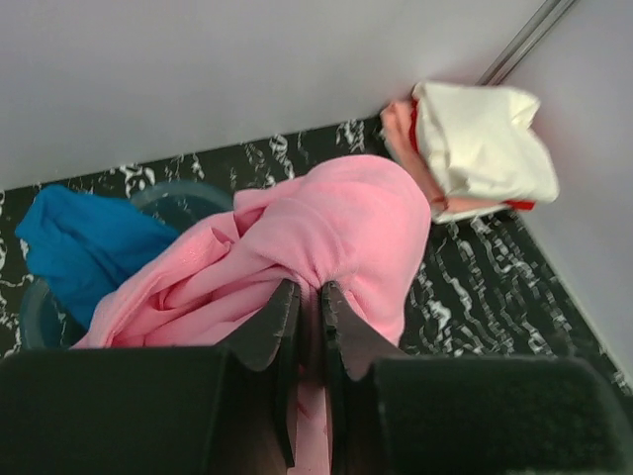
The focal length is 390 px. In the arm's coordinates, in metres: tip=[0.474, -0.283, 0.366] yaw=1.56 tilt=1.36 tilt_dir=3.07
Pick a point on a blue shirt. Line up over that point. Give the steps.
Blue shirt: at (90, 248)
Where the gripper would land: (313, 291)
Offset right in the image ~ -0.157 m
Offset up in the image ~ 0.115 m
Image right, in the arm's axes = (cos(yaw), sin(yaw)) = (cos(1.56), sin(1.56)) = (0.011, 1.000)
Image up, in the arm's axes = (-sin(yaw), cos(yaw)) = (-1.000, 0.011)
Move = offset right * image right + offset up * image up = -0.157 * (0.011, 1.000) + 0.115 * (-1.000, 0.011) = (-0.117, -0.156) m
New position = tip + move = (0.474, -0.283) + (-0.117, -0.156) = (0.357, -0.439) m
Length of the move = sqrt((-0.117)**2 + (-0.156)**2) = 0.195 m
Lined up before the move (within 0.02 m)? 0.195 >= 0.02, so no
